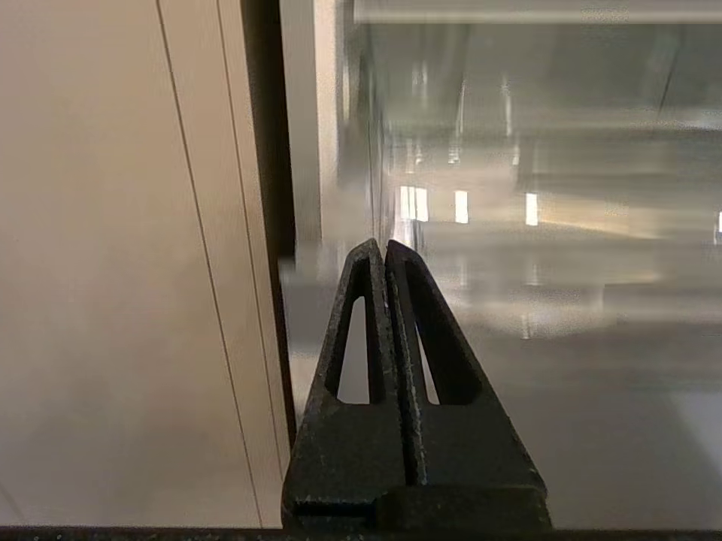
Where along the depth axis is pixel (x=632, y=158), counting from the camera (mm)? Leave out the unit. 489
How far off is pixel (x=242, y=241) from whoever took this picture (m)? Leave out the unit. 0.549
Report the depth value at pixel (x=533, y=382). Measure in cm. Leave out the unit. 55.0
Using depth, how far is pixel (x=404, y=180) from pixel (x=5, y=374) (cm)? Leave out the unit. 63.2
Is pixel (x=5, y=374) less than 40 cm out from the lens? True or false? false
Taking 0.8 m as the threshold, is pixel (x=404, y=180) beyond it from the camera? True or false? false
